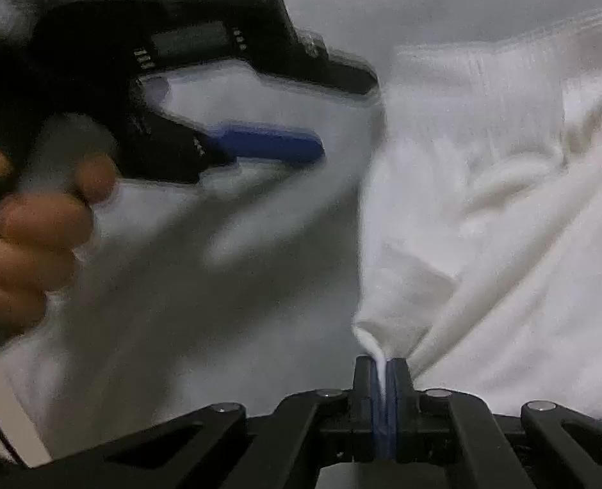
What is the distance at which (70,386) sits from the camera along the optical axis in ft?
0.836

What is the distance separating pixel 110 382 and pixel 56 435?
5.4 cm

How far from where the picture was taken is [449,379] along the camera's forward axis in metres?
0.149

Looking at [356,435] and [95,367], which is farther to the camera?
[95,367]

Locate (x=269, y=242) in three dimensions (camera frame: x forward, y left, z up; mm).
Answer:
(244, 16, 1)

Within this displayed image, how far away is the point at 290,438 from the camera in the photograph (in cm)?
7.7

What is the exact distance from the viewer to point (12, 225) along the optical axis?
5.88 inches

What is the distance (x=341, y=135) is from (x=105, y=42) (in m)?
0.159

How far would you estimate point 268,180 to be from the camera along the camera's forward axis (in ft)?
0.896

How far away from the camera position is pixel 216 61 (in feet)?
0.491

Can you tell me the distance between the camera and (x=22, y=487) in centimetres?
5.7

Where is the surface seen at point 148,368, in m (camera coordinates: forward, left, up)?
(0.234, 0.081, -0.063)

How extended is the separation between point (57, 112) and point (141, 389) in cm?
14.1

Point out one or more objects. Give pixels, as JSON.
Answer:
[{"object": "white garment", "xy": [532, 224]}]

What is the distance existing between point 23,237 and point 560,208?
7.61 inches

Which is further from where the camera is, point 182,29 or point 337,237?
point 337,237

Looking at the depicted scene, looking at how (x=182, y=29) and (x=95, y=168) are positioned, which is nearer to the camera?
(x=182, y=29)

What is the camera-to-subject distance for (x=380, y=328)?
16.2cm
